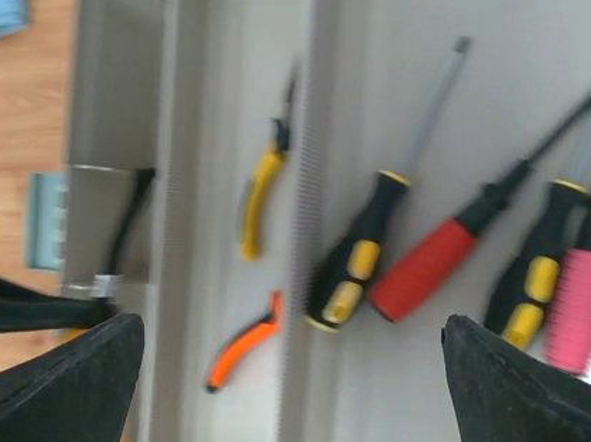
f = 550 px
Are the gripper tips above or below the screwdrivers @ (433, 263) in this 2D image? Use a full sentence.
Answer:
The gripper tips appear below the screwdrivers @ (433, 263) in the 2D image.
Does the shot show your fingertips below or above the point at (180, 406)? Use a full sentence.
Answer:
In the shot, the fingertips are above the point at (180, 406).
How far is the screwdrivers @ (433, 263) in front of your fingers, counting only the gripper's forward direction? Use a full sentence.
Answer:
For the fingertips to be even with the screwdrivers @ (433, 263), the arm must advance 8.3 cm.
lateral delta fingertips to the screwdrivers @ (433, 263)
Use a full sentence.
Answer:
In the left-right direction, the screwdrivers @ (433, 263) is displaced from the claw by 6.1 cm to the right.
